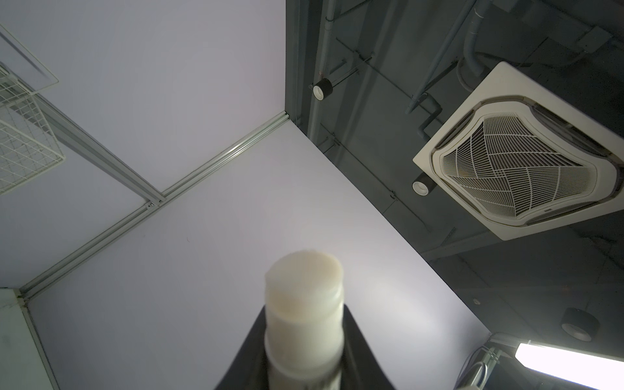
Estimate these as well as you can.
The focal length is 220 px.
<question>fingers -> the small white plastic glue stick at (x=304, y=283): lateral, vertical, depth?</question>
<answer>0.1 cm to the left, 3.6 cm up, 1.6 cm back</answer>
